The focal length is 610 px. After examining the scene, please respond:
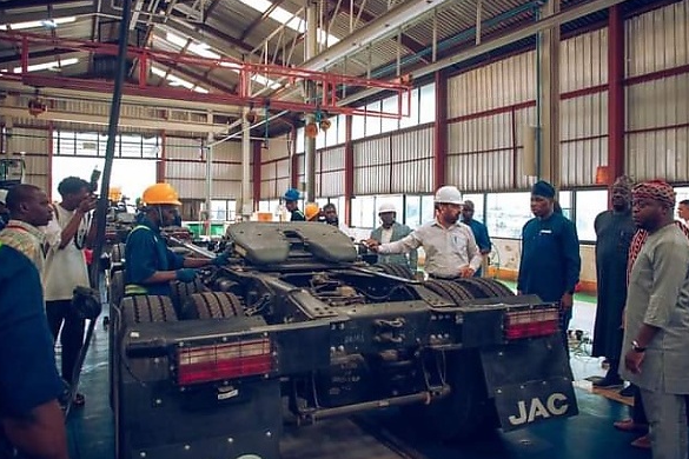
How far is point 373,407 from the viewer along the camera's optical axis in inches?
133

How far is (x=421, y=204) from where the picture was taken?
1763cm

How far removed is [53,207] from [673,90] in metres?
10.6

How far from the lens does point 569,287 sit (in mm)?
4916

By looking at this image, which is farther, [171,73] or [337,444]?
[171,73]

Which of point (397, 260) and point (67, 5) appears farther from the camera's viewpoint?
point (67, 5)

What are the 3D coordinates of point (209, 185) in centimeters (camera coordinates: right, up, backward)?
(-463, 151, -2076)

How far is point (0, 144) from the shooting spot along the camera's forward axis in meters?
25.0

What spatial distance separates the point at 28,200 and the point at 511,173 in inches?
489

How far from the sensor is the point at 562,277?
4983 millimetres

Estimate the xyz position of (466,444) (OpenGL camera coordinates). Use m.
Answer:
(0.80, -1.40, -3.94)

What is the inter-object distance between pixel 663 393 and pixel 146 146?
2737cm

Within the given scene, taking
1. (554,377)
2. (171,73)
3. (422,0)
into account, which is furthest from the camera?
(171,73)

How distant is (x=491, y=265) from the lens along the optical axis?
15.0 metres

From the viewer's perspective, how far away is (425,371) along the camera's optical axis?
3.71 metres

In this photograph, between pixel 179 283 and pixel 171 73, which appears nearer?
pixel 179 283

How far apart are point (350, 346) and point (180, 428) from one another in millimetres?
959

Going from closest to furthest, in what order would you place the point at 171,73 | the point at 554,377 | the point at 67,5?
the point at 554,377, the point at 67,5, the point at 171,73

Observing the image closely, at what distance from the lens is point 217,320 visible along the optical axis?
3.05 m

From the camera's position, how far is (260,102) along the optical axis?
11473mm

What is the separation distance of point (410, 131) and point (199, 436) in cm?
1588

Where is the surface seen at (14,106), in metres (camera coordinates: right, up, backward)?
(-8.44, 3.15, -15.59)

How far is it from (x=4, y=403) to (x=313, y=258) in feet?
9.67
